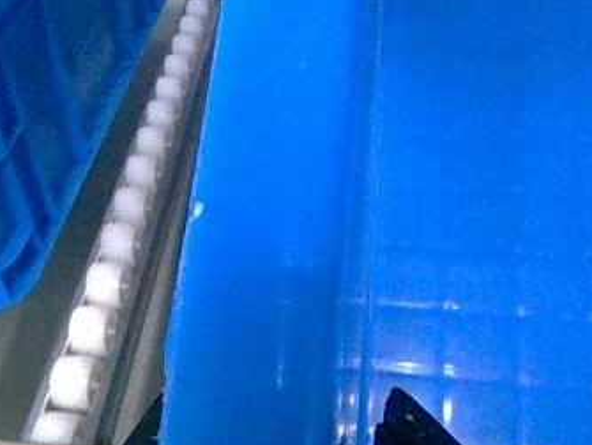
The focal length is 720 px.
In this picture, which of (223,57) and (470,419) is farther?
(470,419)

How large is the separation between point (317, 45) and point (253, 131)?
1.3 centimetres

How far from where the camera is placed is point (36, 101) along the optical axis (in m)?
0.41

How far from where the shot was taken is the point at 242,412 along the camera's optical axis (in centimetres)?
6.5

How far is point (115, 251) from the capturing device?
457 millimetres

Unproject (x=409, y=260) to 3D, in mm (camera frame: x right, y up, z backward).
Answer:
(36, -12, -232)

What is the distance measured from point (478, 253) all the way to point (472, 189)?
23mm

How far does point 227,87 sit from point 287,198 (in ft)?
0.05

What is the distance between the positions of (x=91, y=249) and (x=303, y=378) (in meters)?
0.45

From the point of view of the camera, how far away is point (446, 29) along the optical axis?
268 mm

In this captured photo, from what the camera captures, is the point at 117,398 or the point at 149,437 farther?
the point at 117,398

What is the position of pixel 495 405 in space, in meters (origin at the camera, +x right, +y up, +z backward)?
(0.058, -0.054, -0.214)

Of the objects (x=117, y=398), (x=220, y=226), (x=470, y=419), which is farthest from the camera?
(x=117, y=398)

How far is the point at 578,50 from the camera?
26.5 cm

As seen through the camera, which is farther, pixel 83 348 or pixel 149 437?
pixel 83 348

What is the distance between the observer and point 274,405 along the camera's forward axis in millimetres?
67

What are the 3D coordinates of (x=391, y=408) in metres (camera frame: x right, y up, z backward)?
(0.012, -0.024, -0.092)

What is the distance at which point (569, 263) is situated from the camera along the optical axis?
0.770ft

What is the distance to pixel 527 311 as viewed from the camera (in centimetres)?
22.7

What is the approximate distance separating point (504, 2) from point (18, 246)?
0.27 m

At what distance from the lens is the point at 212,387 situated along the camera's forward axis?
0.07 meters

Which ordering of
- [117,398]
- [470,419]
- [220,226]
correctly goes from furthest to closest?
[117,398]
[470,419]
[220,226]

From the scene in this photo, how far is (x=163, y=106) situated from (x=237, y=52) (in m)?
0.53
